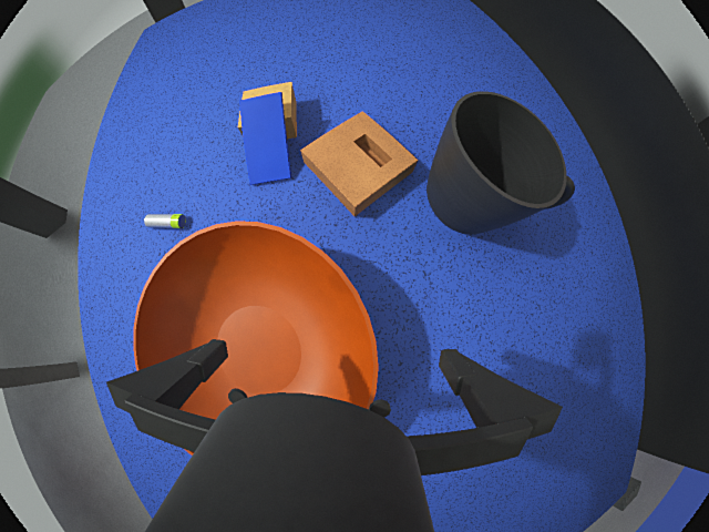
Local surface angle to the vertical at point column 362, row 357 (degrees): 26°
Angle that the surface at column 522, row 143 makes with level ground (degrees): 86°
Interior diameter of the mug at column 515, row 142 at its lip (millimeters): 91 mm
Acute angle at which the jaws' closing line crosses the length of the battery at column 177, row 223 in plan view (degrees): 3°
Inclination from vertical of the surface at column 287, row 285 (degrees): 58°
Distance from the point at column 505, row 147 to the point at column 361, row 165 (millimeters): 134 mm
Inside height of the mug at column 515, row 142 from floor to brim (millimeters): 86 mm
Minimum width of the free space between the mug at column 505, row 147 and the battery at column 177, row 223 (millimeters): 233 mm
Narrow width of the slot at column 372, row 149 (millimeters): 14 mm
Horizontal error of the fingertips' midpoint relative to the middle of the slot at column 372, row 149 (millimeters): 162 mm
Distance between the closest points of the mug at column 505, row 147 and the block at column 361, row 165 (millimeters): 13 mm
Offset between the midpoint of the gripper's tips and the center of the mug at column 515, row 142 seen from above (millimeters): 177 mm
